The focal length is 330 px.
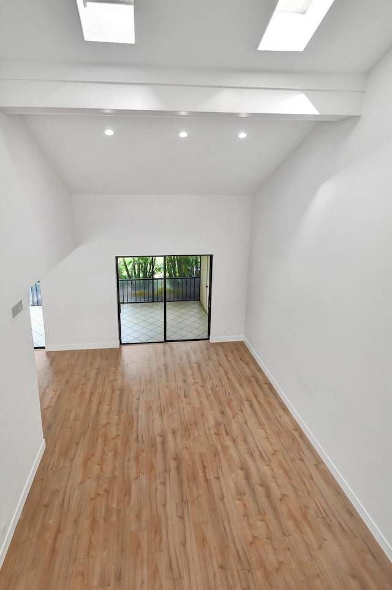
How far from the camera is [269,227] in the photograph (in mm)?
5281

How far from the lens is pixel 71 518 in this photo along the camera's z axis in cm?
298

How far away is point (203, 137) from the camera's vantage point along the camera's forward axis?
3.88 meters

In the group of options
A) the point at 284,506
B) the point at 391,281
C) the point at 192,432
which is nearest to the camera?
the point at 391,281

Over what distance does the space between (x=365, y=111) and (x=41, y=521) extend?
469 cm

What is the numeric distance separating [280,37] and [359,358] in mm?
2730

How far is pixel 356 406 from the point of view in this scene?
10.1ft

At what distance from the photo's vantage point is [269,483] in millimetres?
3367

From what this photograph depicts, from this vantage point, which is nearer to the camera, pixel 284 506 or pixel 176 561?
pixel 176 561

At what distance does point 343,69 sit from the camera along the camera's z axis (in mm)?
2828

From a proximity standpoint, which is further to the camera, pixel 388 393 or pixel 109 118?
pixel 109 118

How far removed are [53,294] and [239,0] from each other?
5.20 meters

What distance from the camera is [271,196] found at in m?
5.18

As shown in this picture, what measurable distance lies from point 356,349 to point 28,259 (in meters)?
3.31

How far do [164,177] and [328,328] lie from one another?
327 centimetres

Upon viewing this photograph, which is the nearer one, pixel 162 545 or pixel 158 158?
pixel 162 545

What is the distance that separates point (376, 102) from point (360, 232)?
1.09m

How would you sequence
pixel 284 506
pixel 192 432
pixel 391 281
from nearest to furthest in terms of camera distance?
pixel 391 281
pixel 284 506
pixel 192 432

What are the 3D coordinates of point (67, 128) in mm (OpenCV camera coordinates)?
(-1396, -1810, 3557)

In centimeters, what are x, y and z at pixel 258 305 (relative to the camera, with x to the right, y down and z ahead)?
(113, 19, 593)

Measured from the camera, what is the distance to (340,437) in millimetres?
3348

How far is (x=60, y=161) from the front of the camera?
4.34m

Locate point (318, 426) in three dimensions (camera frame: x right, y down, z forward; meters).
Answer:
(1.42, 1.52, 3.78)
